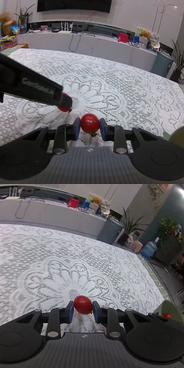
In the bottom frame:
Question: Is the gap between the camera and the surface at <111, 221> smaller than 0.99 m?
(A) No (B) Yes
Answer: A

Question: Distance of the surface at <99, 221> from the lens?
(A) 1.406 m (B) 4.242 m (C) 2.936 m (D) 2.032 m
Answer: A

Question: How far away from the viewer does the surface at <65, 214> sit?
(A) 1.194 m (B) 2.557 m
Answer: A

